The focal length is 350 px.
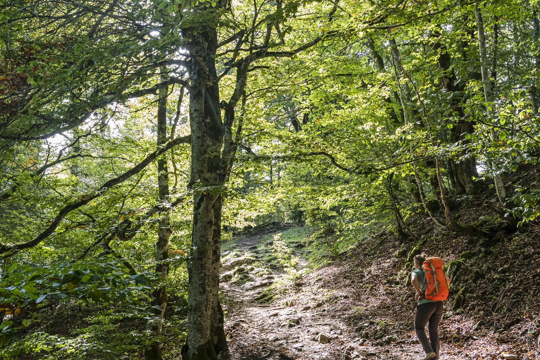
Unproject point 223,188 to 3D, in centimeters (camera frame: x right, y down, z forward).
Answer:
(-71, 13, 549)

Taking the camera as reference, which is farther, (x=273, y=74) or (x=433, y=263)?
(x=273, y=74)

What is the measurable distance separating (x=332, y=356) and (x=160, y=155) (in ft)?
18.5

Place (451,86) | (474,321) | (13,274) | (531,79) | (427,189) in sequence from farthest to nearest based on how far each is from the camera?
(427,189), (451,86), (531,79), (474,321), (13,274)

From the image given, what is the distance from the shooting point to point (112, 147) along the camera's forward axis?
8947 mm

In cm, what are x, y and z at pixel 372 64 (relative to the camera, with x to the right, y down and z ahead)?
(500, -562, 1686)

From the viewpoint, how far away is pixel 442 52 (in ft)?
29.7

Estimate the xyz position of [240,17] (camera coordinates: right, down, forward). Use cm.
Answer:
(-70, -396, 863)

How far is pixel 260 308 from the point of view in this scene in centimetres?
1178

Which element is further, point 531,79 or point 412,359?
point 531,79

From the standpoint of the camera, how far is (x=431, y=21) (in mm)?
6742

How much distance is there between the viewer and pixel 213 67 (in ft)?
20.5

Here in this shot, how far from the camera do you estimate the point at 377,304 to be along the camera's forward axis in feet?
28.6

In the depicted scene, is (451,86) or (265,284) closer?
(451,86)

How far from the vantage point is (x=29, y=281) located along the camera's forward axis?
3407 mm

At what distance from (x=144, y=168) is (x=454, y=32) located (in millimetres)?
8395

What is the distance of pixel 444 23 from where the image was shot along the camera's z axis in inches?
357

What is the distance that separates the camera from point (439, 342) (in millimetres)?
5914

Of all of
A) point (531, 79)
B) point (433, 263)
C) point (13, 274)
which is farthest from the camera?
point (531, 79)

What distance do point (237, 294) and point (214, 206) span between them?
342 inches

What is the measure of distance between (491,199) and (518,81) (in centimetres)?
335

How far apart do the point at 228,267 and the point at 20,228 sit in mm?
9850

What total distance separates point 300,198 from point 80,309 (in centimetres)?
873
